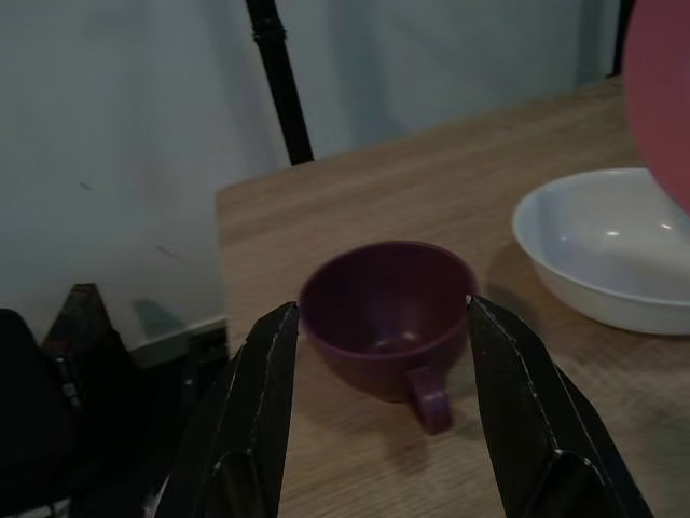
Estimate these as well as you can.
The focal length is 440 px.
Operator: distance camera the spot at pixel x=505, y=477
Measure in metres. Leave out the unit.
Robot: 0.080
Operator: Farther one, the spot at pixel x=53, y=455 or the spot at pixel x=660, y=234?
Robot: spot at pixel x=53, y=455
Operator: Need depth of the spot at pixel x=330, y=493 from the camera. Measure in metres. Leave out the unit.
Robot: 0.212
Operator: Could you check if the spot at pixel x=648, y=413 is closer to the camera than 0.1 m?
Robot: No
Operator: Which has the larger distance to the camera, the spot at pixel x=205, y=407 or the spot at pixel x=668, y=423?
Robot: spot at pixel x=668, y=423
